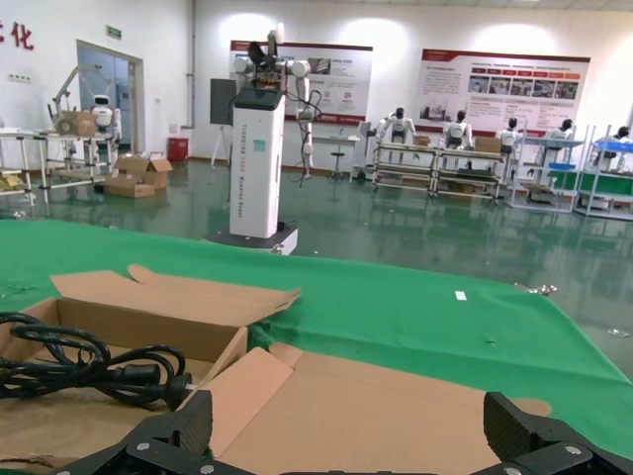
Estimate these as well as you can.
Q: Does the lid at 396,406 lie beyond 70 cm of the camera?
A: no
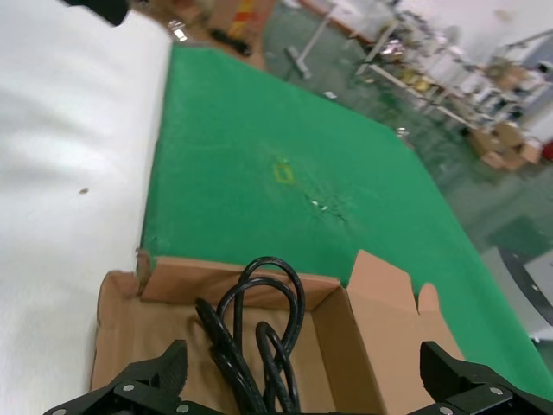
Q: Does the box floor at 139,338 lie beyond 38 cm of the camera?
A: no
